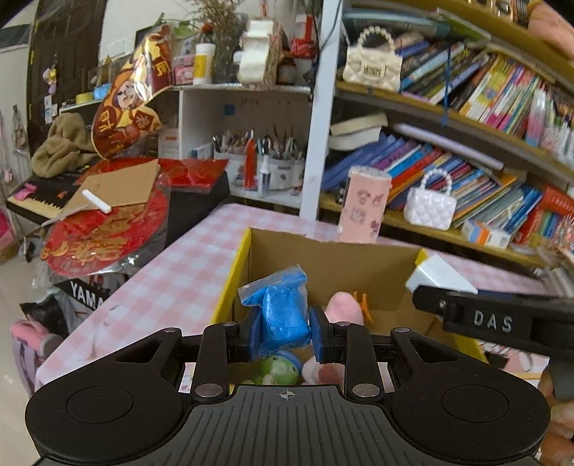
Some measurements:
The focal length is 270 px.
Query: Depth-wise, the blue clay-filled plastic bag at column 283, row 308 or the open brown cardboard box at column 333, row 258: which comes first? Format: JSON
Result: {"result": "blue clay-filled plastic bag"}
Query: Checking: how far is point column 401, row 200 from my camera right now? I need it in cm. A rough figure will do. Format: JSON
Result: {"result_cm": 64}
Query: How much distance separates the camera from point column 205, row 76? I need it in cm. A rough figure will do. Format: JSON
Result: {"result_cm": 62}
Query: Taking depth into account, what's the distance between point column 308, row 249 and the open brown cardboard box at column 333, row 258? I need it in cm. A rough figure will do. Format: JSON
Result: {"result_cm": 4}
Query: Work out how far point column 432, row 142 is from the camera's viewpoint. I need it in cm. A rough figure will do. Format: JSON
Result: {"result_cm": 54}
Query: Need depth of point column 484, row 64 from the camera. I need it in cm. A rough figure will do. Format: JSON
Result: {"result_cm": 41}
